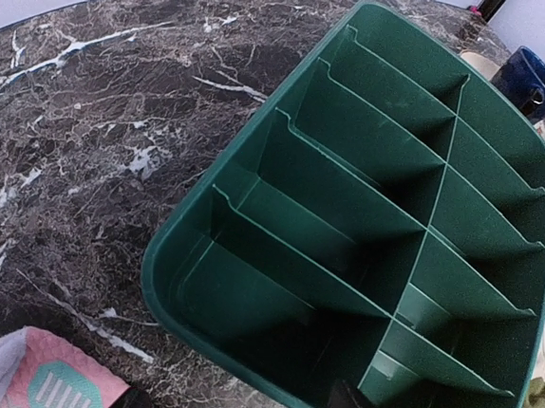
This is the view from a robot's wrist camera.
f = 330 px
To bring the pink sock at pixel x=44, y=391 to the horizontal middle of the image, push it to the right.
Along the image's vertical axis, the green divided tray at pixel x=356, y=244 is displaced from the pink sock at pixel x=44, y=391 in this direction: up.
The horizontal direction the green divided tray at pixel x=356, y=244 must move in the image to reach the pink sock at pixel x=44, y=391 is left.
